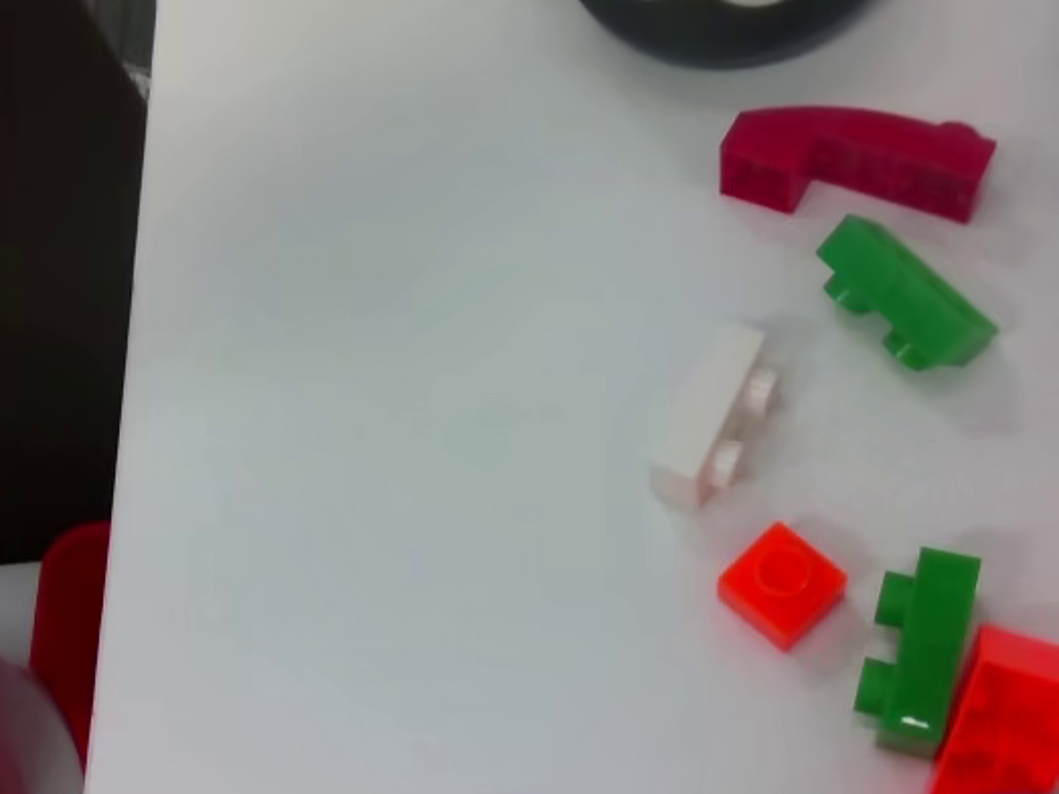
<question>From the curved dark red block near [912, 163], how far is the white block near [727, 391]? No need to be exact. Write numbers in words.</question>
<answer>Six centimetres.</answer>
